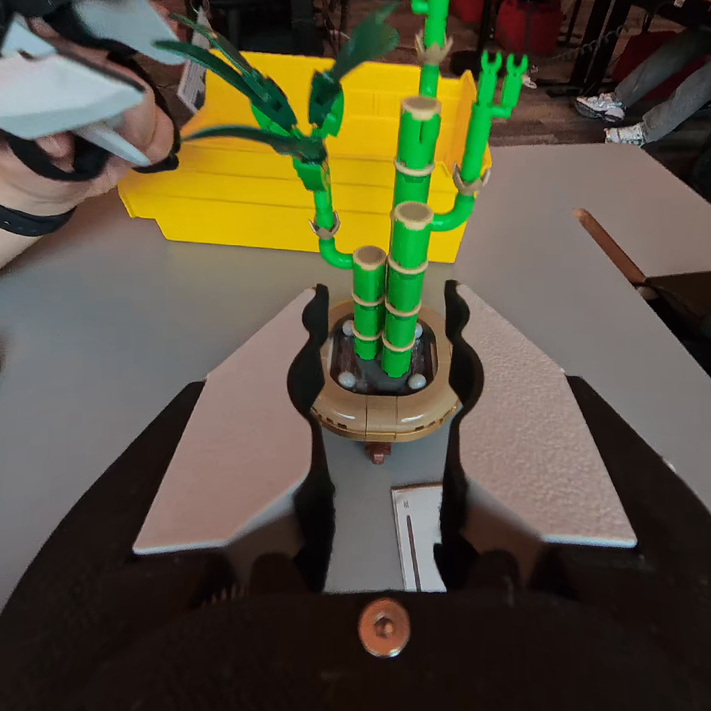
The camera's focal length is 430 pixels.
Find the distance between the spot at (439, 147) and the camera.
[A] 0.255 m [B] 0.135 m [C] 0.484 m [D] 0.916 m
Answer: C
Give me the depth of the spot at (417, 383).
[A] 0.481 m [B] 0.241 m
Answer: B
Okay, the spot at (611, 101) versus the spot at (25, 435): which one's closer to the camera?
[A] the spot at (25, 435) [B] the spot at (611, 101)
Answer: A
